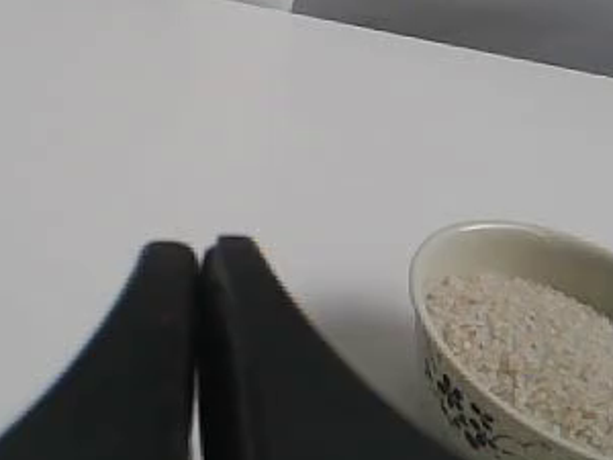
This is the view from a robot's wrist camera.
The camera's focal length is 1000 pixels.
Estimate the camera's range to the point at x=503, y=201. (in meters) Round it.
Approx. 0.55 m.

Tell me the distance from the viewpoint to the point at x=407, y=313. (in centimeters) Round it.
Approx. 45 cm.

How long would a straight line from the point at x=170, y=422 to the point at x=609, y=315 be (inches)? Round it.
Approx. 15 in.

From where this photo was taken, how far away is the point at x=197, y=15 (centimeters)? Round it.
Approx. 64 cm.

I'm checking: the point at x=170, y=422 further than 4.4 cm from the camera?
Yes.

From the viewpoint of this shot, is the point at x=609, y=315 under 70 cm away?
Yes.

